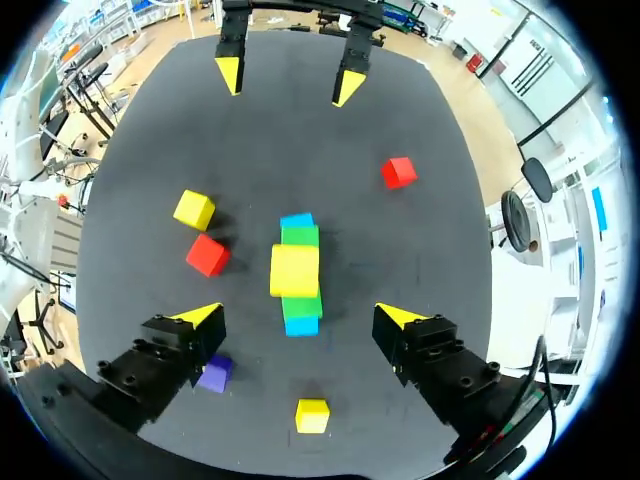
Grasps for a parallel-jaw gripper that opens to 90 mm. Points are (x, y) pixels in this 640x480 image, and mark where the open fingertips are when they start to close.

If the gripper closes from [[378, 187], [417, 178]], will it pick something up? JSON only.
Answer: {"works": true}

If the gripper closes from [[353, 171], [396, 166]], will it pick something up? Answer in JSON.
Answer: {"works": false, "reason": "finger_hits_object"}

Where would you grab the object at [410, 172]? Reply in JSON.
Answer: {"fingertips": [[387, 155], [405, 199]]}

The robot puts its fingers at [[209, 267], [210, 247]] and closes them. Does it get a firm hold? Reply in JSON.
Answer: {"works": false, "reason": "too_narrow"}

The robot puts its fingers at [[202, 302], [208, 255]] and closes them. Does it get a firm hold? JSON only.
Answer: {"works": false, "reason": "finger_hits_object"}

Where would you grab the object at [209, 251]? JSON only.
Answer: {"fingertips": [[206, 281], [214, 233]]}

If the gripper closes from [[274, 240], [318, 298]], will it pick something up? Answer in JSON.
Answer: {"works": true}

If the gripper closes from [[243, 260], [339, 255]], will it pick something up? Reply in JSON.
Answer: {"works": true}

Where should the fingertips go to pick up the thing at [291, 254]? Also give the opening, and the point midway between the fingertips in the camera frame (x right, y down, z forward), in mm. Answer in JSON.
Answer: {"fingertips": [[259, 271], [324, 273]], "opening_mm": 51, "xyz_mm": [-11, 31, 160]}

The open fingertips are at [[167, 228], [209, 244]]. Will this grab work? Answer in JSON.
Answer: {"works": false, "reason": "slips"}

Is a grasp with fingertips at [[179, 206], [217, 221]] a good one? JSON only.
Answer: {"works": true}

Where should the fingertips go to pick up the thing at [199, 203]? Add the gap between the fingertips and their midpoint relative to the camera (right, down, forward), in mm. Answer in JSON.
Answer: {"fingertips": [[179, 239], [210, 185]], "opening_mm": 71, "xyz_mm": [-124, -23, 212]}

